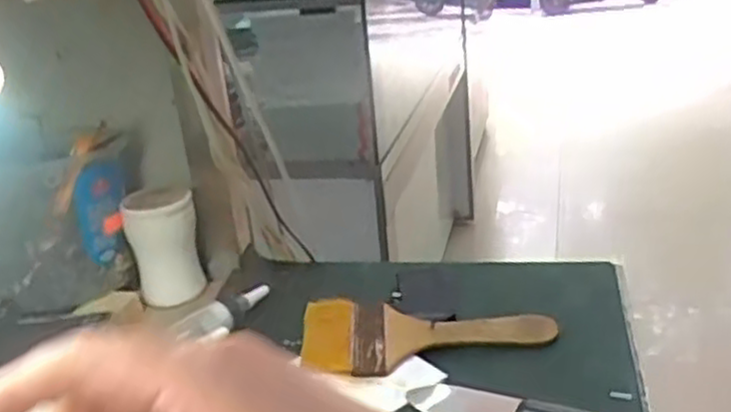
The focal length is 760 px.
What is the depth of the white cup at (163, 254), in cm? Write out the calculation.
Edge pixels: (153, 188), (173, 306)
Actual span ≈ 9.6 cm
Span in pixels = sqrt((173 - 153)^2 + (306 - 188)^2) = 120 px
Depth = focal length * actual span / span in pixels = 760 * 9.6 / 120 = 60.8 cm
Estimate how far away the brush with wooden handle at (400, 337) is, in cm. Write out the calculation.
Edge pixels: (303, 317), (556, 339)
Actual span ≈ 16.6 cm
Span in pixels = sqrt((556 - 303)^2 + (339 - 317)^2) = 254 px
Depth = focal length * actual span / span in pixels = 760 * 16.6 / 254 = 49.7 cm
